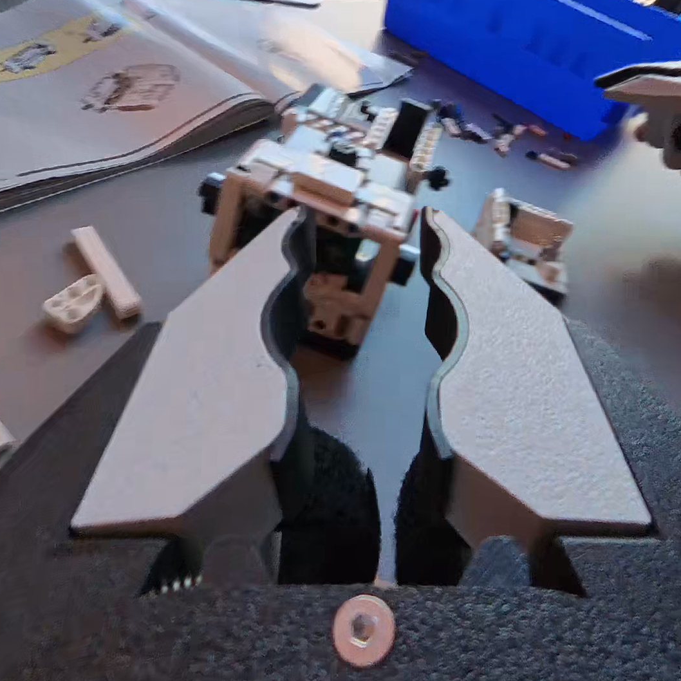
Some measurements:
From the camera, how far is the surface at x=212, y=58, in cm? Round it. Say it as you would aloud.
Thirty-six centimetres
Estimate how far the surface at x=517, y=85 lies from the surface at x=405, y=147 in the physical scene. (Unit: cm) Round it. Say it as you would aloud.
Twenty-nine centimetres
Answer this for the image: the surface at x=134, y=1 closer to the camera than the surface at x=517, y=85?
Yes
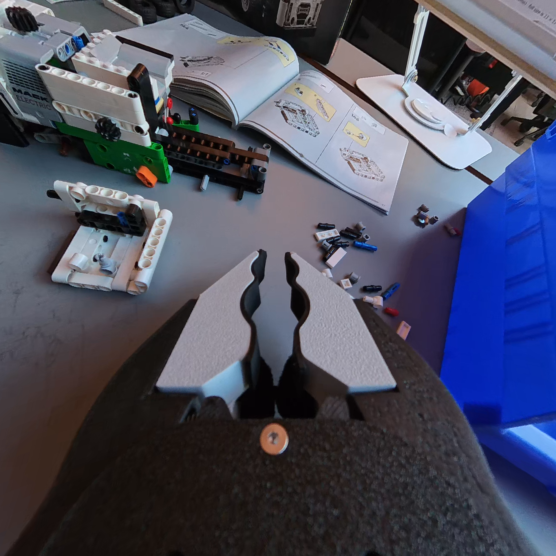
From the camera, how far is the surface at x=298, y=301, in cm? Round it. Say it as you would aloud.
Ten centimetres
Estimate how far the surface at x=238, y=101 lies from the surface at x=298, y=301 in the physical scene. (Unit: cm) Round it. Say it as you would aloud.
Twenty-five centimetres
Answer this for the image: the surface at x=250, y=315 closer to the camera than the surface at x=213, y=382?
No
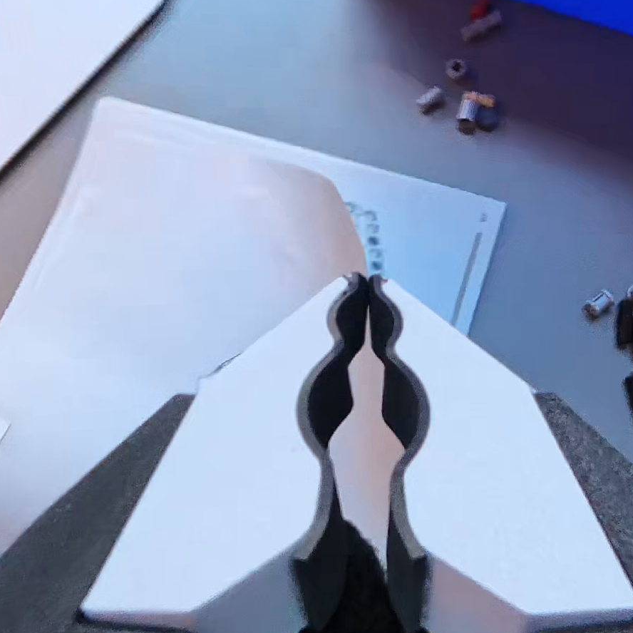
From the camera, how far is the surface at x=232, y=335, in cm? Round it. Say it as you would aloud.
Twenty-three centimetres
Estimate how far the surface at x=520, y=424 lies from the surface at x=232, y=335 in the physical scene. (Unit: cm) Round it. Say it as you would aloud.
Sixteen centimetres
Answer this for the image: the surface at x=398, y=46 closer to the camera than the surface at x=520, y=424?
No
